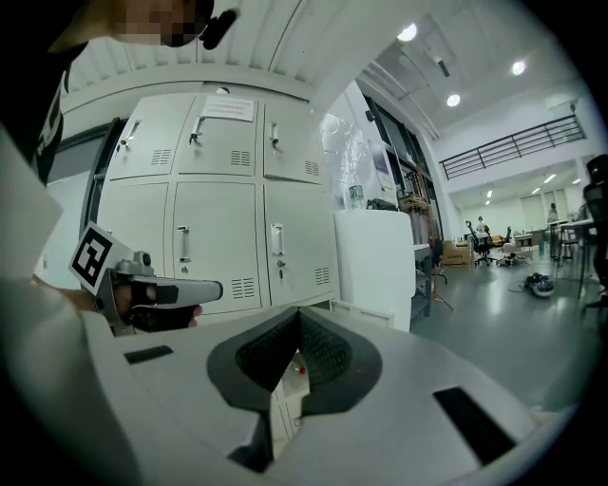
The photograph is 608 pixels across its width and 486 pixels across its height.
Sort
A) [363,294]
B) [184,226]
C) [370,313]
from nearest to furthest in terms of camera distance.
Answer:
[184,226]
[370,313]
[363,294]

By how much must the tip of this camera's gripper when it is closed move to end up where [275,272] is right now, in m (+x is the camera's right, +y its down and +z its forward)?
(-0.090, 0.061, 0.361)

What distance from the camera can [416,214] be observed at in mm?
2065

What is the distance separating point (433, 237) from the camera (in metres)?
1.41

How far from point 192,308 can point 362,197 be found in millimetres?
705

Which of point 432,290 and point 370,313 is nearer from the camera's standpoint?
point 370,313

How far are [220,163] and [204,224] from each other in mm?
221

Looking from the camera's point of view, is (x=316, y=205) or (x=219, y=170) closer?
(x=219, y=170)

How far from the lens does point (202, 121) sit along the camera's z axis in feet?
1.29

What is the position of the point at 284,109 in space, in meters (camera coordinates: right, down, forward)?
(-0.096, -0.640, 0.561)

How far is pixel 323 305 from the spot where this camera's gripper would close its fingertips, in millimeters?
515

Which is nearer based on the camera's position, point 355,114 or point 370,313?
point 370,313

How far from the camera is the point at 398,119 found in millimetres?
3448

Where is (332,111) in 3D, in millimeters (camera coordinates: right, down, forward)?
(354, -1610, 1433)

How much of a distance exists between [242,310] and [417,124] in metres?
6.68

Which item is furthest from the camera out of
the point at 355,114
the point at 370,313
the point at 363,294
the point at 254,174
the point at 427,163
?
the point at 427,163

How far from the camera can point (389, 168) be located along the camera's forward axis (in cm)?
182.7

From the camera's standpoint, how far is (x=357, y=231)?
0.58m

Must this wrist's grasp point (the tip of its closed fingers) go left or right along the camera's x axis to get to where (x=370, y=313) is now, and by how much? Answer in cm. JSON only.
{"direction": "right", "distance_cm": 22.5}

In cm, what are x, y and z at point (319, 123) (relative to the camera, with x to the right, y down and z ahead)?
(9.2, -67.8, 70.6)

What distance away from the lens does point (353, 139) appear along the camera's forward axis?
82.9 centimetres

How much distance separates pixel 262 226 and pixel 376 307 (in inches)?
24.13

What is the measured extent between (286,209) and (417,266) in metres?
2.00

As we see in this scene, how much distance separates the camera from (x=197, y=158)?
15.22 inches

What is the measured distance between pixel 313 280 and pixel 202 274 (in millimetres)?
377

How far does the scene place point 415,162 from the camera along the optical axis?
3433 millimetres

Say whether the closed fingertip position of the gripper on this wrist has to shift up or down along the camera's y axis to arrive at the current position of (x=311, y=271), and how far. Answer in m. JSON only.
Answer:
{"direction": "down", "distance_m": 0.071}
